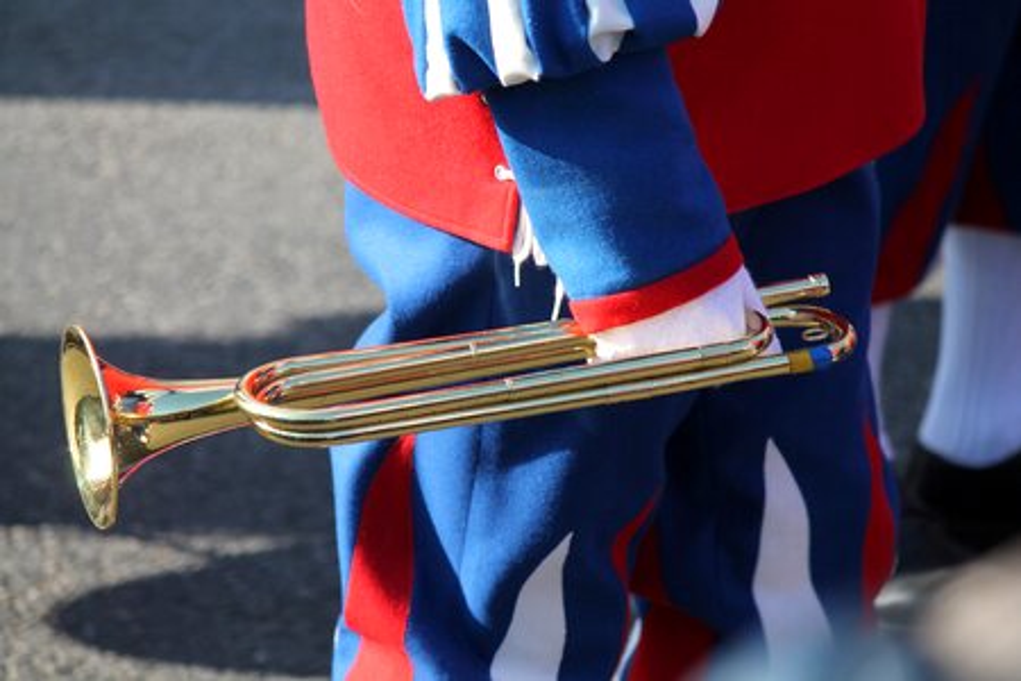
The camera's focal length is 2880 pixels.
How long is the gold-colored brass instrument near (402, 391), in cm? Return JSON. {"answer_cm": 52.7}
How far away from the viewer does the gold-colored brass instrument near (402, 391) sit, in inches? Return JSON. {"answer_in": 76.6}
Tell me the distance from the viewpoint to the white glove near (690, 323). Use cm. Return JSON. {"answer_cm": 182.9}
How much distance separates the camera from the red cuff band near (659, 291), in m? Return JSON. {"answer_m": 1.811}
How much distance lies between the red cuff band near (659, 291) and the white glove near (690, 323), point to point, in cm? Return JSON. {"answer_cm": 3.4}
